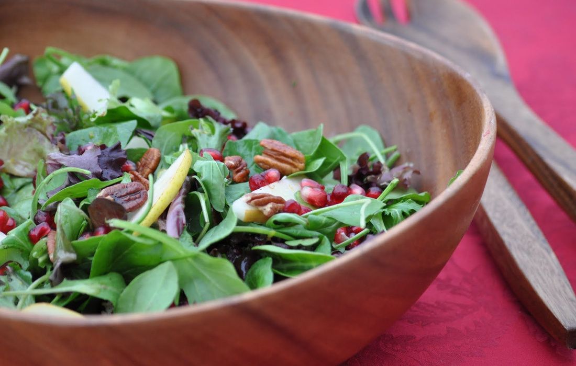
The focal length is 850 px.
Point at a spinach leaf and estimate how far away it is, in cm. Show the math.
Position in the image: (292, 259)
Edges: (252, 249), (333, 259)
Apparent size = √((333 − 252)² + (259 − 249)²) = 82 px
True size ≈ 4.1 cm
Distance = focal length × true size ÷ apparent size = 850 × 4.1 ÷ 82 = 42.5 cm
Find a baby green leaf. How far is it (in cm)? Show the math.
Position in the image: (150, 290)
Edges: (114, 312), (177, 274)
Apparent size = √((177 − 114)² + (312 − 274)²) = 74 px
True size ≈ 3.6 cm
Distance = focal length × true size ÷ apparent size = 850 × 3.6 ÷ 74 = 41.4 cm
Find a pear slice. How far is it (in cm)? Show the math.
Position in the image: (165, 189)
Edges: (141, 224), (189, 151)
Apparent size = √((189 − 141)² + (224 − 151)²) = 87 px
True size ≈ 4.8 cm
Distance = focal length × true size ÷ apparent size = 850 × 4.8 ÷ 87 = 46.9 cm
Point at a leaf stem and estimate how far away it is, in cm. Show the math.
Position in the image: (261, 231)
Edges: (234, 227), (294, 238)
Apparent size = √((294 − 234)² + (238 − 227)²) = 61 px
True size ≈ 3.1 cm
Distance = focal length × true size ÷ apparent size = 850 × 3.1 ÷ 61 = 43.2 cm
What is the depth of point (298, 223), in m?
0.457
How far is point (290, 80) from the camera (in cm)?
63.2
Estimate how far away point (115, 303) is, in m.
0.417
